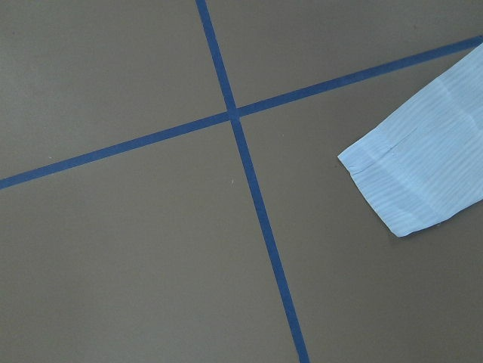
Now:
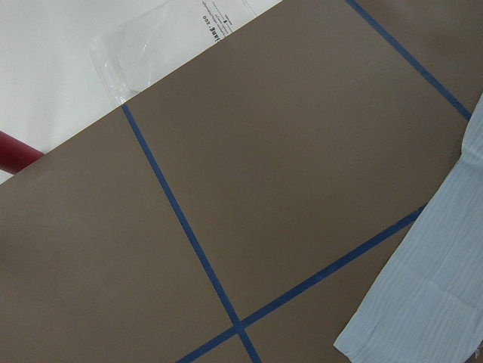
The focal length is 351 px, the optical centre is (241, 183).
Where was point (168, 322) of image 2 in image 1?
[148, 89]
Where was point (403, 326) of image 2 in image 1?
[422, 154]
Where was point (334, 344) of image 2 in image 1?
[339, 155]
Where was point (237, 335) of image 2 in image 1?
[229, 122]
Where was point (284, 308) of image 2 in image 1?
[293, 105]
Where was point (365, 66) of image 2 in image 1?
out of view
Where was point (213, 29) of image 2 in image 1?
out of view
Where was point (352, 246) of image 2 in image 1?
[396, 55]
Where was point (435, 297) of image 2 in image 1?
[468, 133]
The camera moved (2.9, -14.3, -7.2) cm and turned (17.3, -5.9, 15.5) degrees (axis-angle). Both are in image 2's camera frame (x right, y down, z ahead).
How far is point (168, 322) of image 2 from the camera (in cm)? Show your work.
Same point in image 1: (148, 89)
Lens distortion: small
Without the rotation = (148, 89) rotated by (-17.3, 5.9, -15.5) degrees = (181, 219)
Parallax in y = 219 − 322 = -103 px
Pixels from centre = 219 − 183 = 36 px
Depth = (focal length × move down − pixels from centre × move ahead) / parallax = (351 × (-14.3) − 36 × (-7.2)) / (-103) = (-5019.3 − (-259.2)) / (-103) = -4760.1 / (-103) = 46.2 cm
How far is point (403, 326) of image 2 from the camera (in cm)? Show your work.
Same point in image 1: (422, 154)
Lens distortion: small
Without the rotation = (422, 154) rotated by (-17.3, 5.9, -15.5) degrees = (469, 205)
Parallax in y = 205 − 326 = -121 px
Pixels from centre = 205 − 183 = 22 px
Depth = (focal length × move down − pixels from centre × move ahead) / parallax = (351 × (-14.3) − 22 × (-7.2)) / (-121) = (-5019.3 − (-158.4)) / (-121) = -4860.9 / (-121) = 40.2 cm
